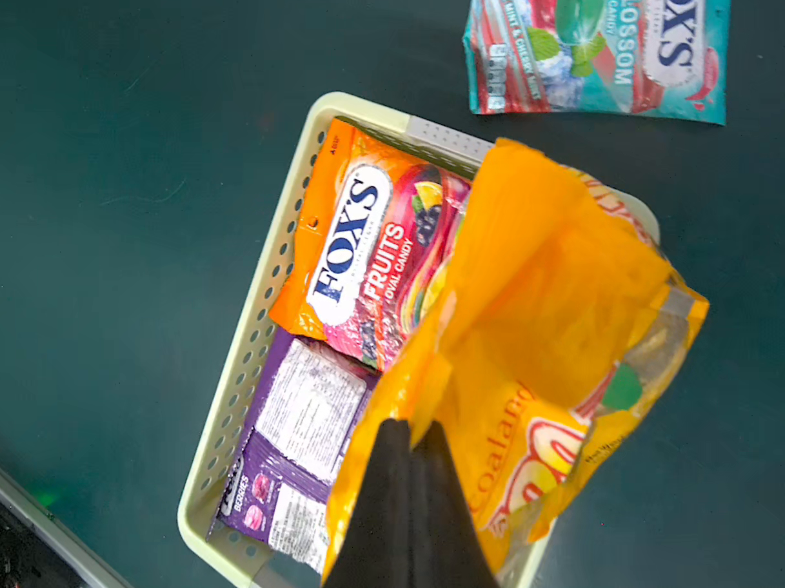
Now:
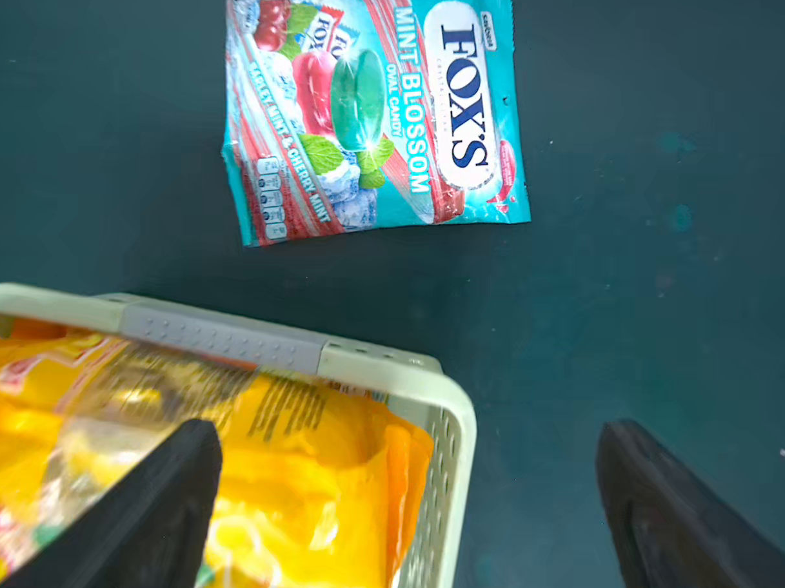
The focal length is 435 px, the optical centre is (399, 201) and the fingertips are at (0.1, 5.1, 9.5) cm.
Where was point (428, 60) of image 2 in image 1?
out of view
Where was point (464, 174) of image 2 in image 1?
[666, 72]
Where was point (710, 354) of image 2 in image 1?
out of view
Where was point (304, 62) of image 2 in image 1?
out of view
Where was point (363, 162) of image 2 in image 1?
[576, 54]
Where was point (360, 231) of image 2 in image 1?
[564, 112]
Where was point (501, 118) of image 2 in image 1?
[711, 28]
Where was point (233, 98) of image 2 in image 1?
out of view
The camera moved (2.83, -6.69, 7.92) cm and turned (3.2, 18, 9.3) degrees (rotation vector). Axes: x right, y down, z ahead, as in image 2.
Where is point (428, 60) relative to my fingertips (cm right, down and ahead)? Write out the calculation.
Same point in image 1: out of view, so can't triangulate
Depth: about 24.6 cm
Right of the camera: about 1.6 cm
Down from the camera: about -7.5 cm
From the fingertips = (right, down, depth) - fingertips = (1.6, -7.5, 24.6) - (0.1, 5.1, 9.5) = (1.5, -12.6, 15.1) cm
Between the fingers? no
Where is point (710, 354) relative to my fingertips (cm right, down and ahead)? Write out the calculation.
Same point in image 1: out of view, so can't triangulate
Depth: about 25.9 cm
Right of the camera: about 18.5 cm
Down from the camera: about 8.5 cm
From the fingertips = (right, down, depth) - fingertips = (18.5, 8.5, 25.9) - (0.1, 5.1, 9.5) = (18.4, 3.4, 16.4) cm
Between the fingers? no
